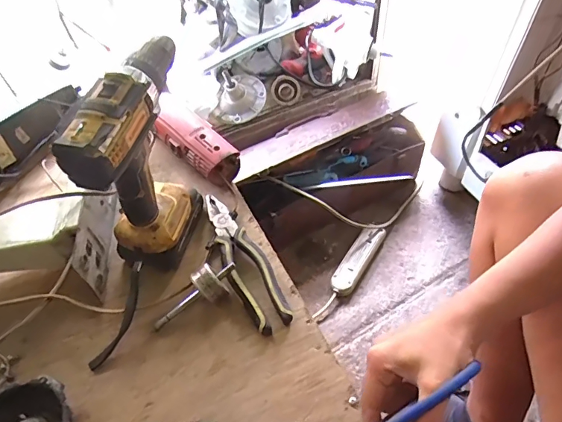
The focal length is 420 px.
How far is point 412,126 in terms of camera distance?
3.026 ft

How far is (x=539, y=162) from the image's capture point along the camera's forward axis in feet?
1.429

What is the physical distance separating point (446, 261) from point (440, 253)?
19 millimetres

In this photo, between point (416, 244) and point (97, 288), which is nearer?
point (97, 288)

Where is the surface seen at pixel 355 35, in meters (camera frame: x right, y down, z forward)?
(0.151, -0.357, 0.855)

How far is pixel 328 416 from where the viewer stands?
0.401 metres

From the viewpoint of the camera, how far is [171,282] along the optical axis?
0.494 m

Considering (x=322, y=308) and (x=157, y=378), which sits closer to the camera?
(x=157, y=378)

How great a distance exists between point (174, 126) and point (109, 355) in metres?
0.304

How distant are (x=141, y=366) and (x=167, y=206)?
175 millimetres

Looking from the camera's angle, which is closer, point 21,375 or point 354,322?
point 21,375

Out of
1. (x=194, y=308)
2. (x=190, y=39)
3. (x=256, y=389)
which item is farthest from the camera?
(x=190, y=39)

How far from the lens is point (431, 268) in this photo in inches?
34.02

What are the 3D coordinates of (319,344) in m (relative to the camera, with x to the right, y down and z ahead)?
(0.041, 0.141, 0.444)

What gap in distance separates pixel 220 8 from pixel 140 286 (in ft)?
1.852

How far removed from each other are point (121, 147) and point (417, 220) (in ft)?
2.390

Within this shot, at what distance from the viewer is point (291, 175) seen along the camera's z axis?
33.39 inches

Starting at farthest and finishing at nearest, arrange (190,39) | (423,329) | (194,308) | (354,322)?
(190,39) > (354,322) > (194,308) > (423,329)

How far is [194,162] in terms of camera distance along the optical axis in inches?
22.43

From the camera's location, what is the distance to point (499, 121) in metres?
1.019

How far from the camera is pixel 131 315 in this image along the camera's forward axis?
0.453m

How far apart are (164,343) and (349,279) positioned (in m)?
0.449

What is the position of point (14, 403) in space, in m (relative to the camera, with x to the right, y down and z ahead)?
(-0.256, 0.185, 0.404)
